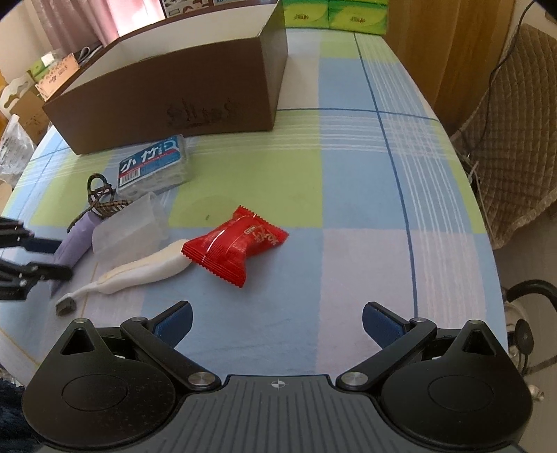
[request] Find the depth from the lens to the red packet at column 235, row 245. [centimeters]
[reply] 18.2 centimetres
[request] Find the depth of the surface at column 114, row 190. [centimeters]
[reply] 25.6 centimetres
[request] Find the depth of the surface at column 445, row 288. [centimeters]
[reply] 18.0 centimetres
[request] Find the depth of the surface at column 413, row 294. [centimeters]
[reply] 18.2 centimetres
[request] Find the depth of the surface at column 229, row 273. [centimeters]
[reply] 18.1 centimetres
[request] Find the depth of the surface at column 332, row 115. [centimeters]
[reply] 28.3 centimetres
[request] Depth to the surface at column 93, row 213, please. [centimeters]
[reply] 23.1 centimetres
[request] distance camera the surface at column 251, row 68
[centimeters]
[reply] 20.7 centimetres
